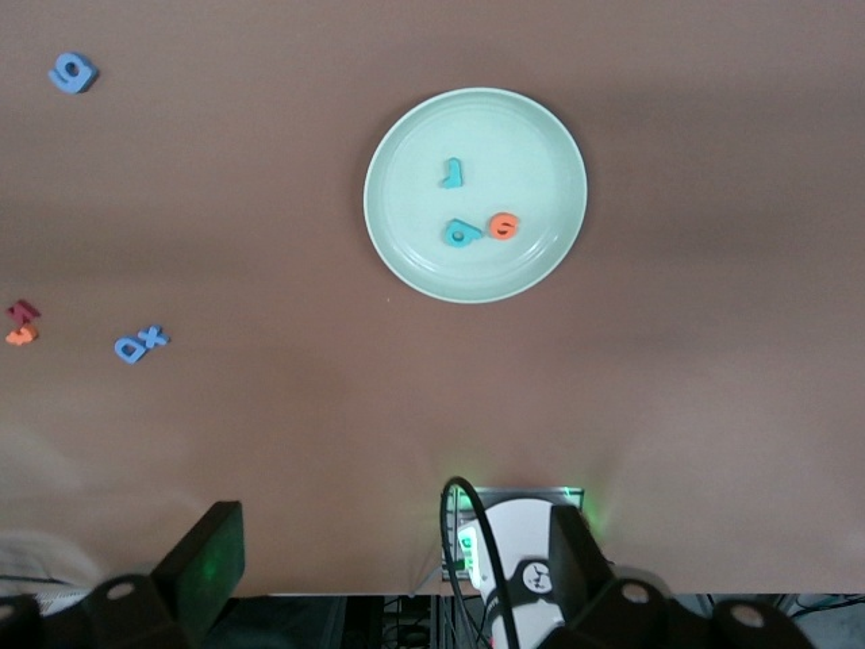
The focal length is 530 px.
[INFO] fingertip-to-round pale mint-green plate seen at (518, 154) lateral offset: Right 8.6 cm
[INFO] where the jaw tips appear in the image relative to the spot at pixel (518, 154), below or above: Below
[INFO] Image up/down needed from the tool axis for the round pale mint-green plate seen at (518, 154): Up
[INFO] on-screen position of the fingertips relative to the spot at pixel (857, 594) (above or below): Above
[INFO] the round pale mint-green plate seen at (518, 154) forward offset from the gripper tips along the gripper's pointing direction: 31.9 cm
